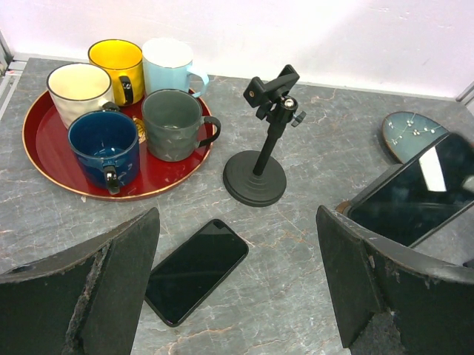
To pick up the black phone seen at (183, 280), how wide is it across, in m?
about 0.074 m
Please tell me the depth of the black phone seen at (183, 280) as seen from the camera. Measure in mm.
about 381 mm
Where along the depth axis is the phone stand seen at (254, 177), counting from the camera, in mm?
about 490 mm
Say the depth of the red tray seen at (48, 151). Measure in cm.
about 45.3 cm
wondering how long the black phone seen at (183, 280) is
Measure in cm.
about 15.0 cm
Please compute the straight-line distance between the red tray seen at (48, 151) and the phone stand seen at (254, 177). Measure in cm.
about 33.1 cm
